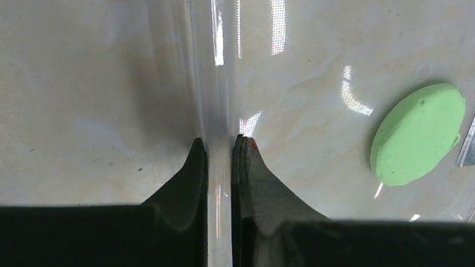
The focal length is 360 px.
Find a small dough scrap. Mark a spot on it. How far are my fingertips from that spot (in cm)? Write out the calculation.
Where the fingertips would meet: pixel (227, 146), depth ~ 14.9 cm
Small dough scrap: pixel (417, 136), depth ~ 19.0 cm
Ahead = object depth - fingertip depth = 19.0 - 14.9 = 4.1 cm
Right of the fingertips ~ 10.2 cm
Down from the fingertips ~ 0.0 cm
Straight-line distance = sqrt(ahead**2 + right**2 + down**2) = sqrt(4.1**2 + 10.2**2 + 0.0**2) = 11.0 cm
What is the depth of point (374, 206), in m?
0.229
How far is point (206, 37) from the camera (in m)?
0.128
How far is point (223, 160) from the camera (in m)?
0.161
